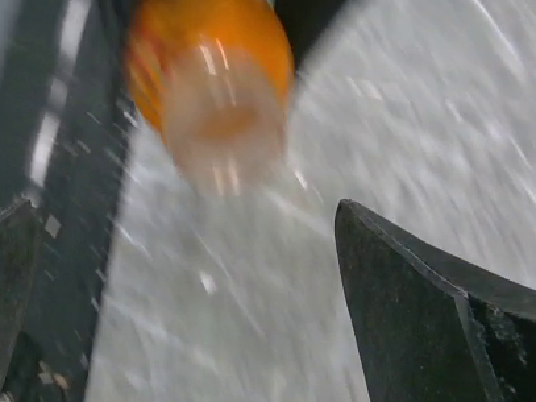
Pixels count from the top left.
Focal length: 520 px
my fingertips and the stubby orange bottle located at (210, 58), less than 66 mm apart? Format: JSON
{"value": true}
